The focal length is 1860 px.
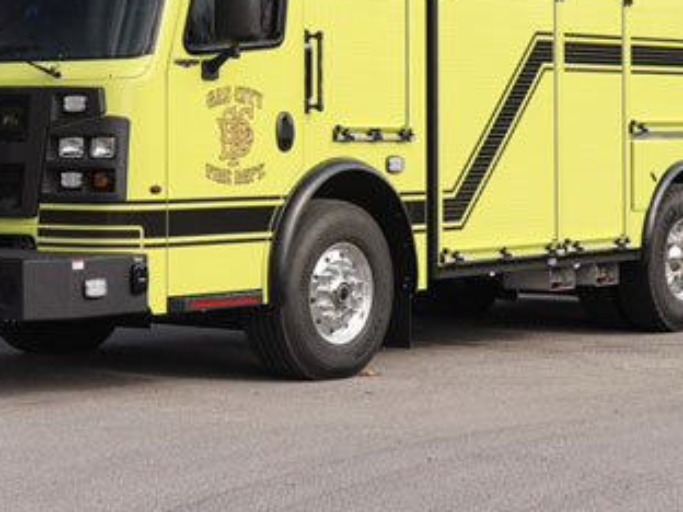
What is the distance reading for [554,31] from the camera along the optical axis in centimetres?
1183

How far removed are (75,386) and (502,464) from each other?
10.6 ft

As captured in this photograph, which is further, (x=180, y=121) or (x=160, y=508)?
(x=180, y=121)

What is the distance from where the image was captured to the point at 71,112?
9.25m

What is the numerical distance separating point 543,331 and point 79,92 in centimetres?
508

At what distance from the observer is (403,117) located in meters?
10.7

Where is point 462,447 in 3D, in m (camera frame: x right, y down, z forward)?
(0.53, 0.83, 8.22)

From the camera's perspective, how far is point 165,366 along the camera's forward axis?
11164 millimetres

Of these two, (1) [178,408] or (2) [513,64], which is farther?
(2) [513,64]

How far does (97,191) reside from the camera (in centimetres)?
923

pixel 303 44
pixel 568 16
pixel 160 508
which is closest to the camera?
pixel 160 508

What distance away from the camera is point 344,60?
33.8ft

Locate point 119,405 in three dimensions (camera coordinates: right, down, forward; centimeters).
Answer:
(-113, 76, 949)

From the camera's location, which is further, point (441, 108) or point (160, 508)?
point (441, 108)

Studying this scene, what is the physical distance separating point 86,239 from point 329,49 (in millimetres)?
1851

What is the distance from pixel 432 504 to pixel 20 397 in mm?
3451

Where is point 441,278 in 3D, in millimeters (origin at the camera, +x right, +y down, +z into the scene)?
(592, 135, 11120)

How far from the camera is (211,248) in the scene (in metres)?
9.65

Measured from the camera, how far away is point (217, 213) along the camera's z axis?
31.7 ft

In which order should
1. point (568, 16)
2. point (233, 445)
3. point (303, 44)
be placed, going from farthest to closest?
point (568, 16), point (303, 44), point (233, 445)

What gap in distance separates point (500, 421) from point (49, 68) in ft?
9.35

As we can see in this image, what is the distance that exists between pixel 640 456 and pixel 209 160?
2829 millimetres

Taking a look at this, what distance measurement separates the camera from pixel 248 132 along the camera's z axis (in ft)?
32.0
